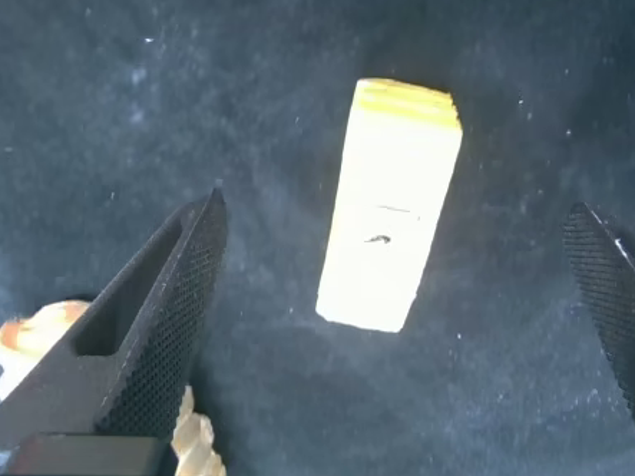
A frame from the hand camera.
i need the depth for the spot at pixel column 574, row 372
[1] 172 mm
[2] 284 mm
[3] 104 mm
[1]

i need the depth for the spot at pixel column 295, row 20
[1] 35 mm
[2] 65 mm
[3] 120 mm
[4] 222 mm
[3]

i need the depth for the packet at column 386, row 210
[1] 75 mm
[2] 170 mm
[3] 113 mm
[3]

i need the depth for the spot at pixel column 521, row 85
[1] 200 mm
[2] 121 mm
[2]

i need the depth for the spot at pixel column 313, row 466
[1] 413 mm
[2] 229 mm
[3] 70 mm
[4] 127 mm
[2]

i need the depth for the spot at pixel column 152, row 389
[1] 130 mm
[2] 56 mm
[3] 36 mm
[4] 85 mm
[4]

